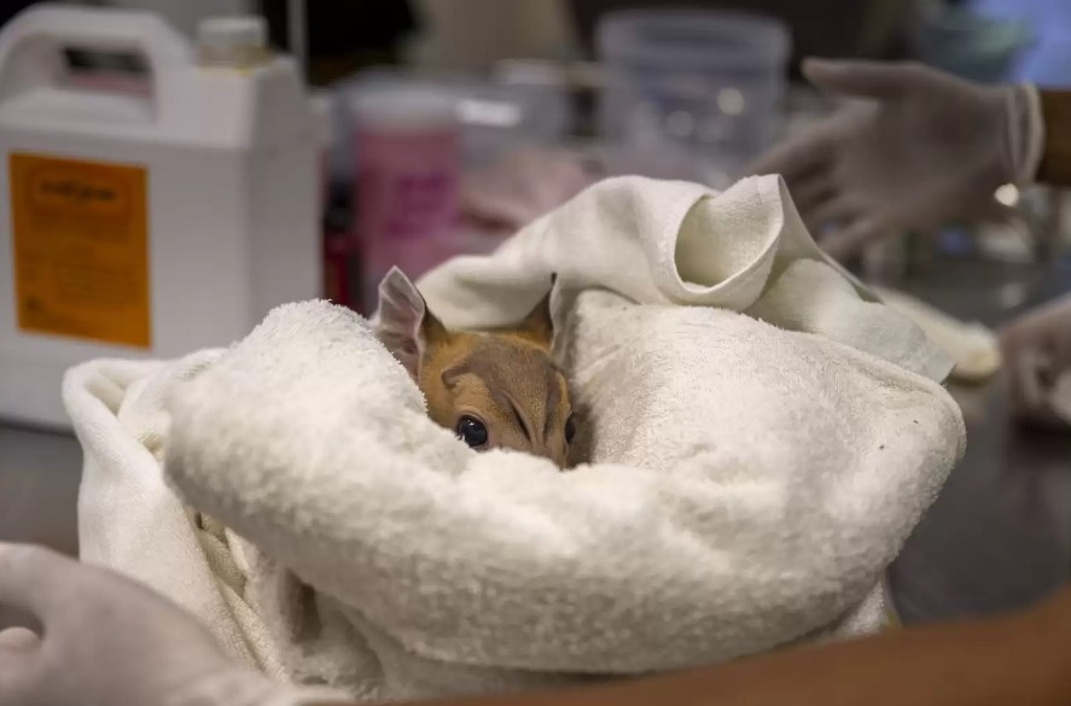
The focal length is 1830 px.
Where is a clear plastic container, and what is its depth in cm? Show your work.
Location: (692, 89)
Opposite edges: (603, 94), (784, 85)
Size in the image = √((784 − 603)² + (94 − 85)²) = 181 px
Physical size ≈ 15.5 cm
Depth = focal length × physical size / size in the image = 1830 × 15.5 / 181 = 156.7 cm
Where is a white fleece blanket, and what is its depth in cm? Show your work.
Location: (511, 540)
Opposite edges: (82, 534), (952, 401)
Size in the image = √((952 − 82)² + (534 − 401)²) = 880 px
Physical size ≈ 34.2 cm
Depth = focal length × physical size / size in the image = 1830 × 34.2 / 880 = 71.1 cm
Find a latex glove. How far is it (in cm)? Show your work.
Location: (904, 151)
Opposite edges: (750, 173), (1040, 127)
Size in the image = √((1040 − 750)² + (173 − 127)²) = 294 px
Physical size ≈ 17.4 cm
Depth = focal length × physical size / size in the image = 1830 × 17.4 / 294 = 108.3 cm
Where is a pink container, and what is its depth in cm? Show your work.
Location: (403, 180)
Opposite edges: (370, 310), (408, 83)
Size in the image = √((408 − 370)² + (310 − 83)²) = 230 px
Physical size ≈ 17.6 cm
Depth = focal length × physical size / size in the image = 1830 × 17.6 / 230 = 140.0 cm
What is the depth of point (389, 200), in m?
1.38
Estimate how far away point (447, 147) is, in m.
1.43
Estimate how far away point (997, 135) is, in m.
1.06
